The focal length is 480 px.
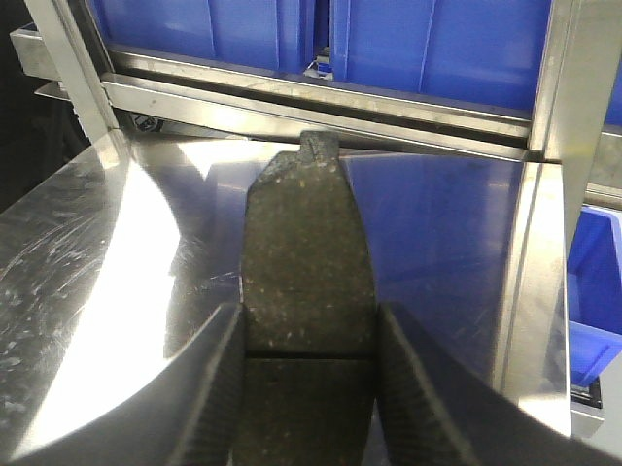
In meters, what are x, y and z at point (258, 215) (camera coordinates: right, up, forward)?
(-0.013, 0.000, 0.121)

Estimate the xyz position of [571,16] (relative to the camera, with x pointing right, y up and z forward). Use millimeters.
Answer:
(234, 181, 434)

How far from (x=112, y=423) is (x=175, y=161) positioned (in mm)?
577

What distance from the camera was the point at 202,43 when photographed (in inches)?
27.07

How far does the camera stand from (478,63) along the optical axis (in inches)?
22.77

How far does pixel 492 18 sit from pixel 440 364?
551 mm

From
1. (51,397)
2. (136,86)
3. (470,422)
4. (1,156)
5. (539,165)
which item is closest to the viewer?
(470,422)

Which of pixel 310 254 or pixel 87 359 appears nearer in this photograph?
pixel 310 254

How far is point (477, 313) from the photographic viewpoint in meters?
0.380

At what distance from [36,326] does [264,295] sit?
0.379 metres

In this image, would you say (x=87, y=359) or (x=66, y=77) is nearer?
(x=87, y=359)

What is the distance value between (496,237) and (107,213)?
1.339 ft

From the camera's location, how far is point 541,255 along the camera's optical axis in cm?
42.0

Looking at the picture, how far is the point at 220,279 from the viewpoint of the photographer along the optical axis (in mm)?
440

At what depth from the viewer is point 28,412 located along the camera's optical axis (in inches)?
13.77

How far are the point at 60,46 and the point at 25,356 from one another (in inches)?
17.59

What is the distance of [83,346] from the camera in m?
0.394

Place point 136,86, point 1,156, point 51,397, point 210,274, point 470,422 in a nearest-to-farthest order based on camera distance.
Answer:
point 470,422 < point 51,397 < point 210,274 < point 136,86 < point 1,156

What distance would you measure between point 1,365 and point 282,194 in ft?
1.218

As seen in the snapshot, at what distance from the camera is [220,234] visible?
49.1 cm

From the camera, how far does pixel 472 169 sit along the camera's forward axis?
0.530m

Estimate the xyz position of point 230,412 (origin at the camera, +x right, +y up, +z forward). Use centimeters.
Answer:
(-1.5, -3.6, 9.0)

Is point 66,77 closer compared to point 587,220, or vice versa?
point 66,77
